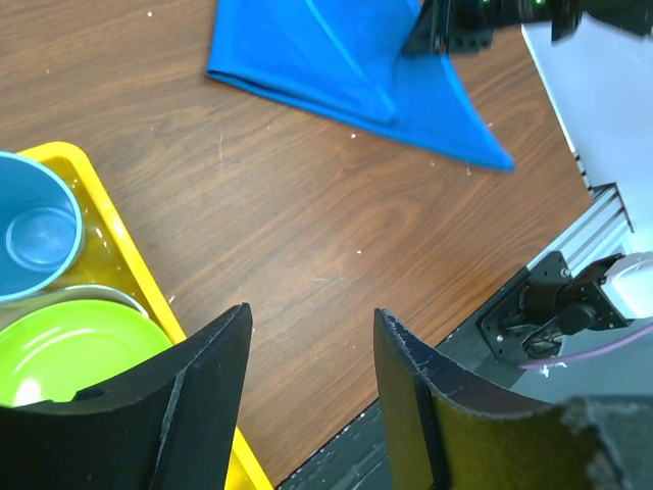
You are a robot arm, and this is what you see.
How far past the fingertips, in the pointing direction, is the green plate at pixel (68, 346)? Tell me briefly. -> Around 0.064 meters forward.
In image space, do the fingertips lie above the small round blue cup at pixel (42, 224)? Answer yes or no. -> No.
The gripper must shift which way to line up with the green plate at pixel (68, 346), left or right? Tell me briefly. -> I'm going with left.
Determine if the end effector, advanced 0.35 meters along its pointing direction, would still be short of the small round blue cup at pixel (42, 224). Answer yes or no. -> No
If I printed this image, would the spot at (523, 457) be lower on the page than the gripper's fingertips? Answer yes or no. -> Yes.
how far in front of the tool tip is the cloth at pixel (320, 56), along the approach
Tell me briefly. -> 0.392 meters ahead.
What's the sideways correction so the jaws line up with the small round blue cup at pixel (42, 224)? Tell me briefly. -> It comes to 0.243 meters to the left.
